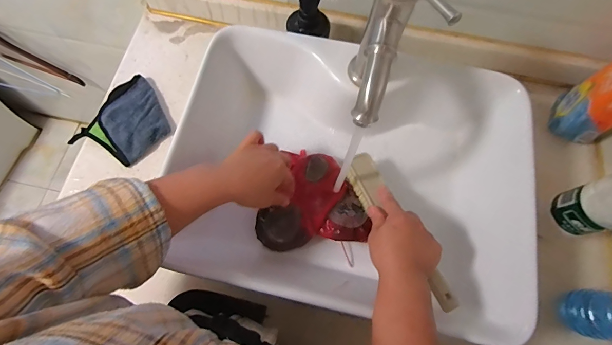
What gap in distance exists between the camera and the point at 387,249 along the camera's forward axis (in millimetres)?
392

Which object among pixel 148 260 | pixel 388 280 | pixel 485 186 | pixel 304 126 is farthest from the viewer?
pixel 304 126

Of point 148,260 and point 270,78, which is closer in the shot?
point 148,260

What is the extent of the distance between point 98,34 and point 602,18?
954 mm

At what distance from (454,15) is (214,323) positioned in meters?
0.363

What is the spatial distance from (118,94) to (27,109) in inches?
29.63

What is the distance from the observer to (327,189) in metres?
0.495

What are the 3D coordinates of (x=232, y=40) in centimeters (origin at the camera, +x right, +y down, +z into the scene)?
(-10.6, -19.0, 48.4)

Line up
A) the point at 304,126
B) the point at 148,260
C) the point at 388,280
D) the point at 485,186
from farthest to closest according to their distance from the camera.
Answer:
1. the point at 304,126
2. the point at 485,186
3. the point at 388,280
4. the point at 148,260

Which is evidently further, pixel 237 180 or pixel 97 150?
pixel 97 150

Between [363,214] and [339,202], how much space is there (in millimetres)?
38

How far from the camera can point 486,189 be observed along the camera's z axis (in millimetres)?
492

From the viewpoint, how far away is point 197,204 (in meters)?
0.345

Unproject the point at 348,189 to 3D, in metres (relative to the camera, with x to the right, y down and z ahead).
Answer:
(0.063, 0.026, 0.510)

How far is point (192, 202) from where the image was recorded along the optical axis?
0.340 m

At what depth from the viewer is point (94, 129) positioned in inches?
21.34

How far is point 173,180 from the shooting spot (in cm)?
33.5

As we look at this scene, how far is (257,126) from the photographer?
559 millimetres

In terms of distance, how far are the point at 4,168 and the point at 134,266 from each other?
3.842 feet

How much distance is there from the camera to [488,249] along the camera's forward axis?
464mm

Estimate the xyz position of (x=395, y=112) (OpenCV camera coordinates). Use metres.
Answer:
(0.136, -0.092, 0.519)

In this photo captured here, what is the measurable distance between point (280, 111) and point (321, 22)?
0.148 metres

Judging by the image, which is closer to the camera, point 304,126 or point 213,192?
point 213,192
